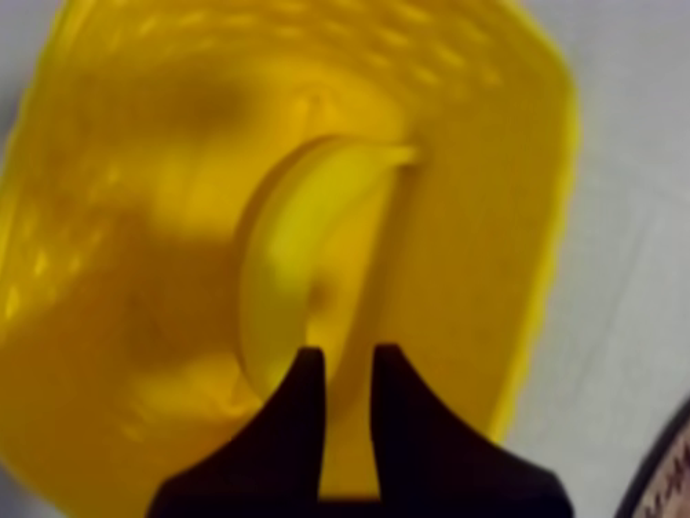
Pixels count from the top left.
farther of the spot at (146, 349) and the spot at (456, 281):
the spot at (146, 349)
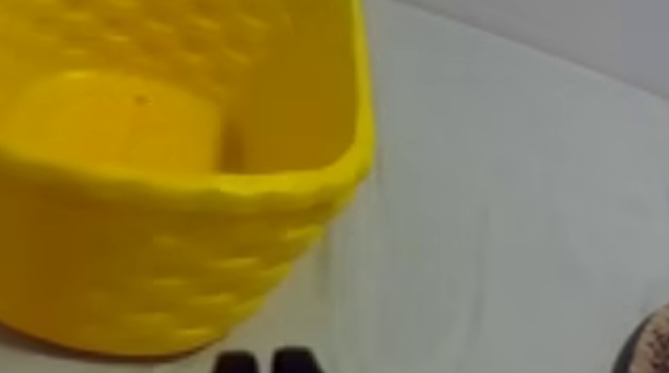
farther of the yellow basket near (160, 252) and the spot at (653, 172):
the spot at (653, 172)
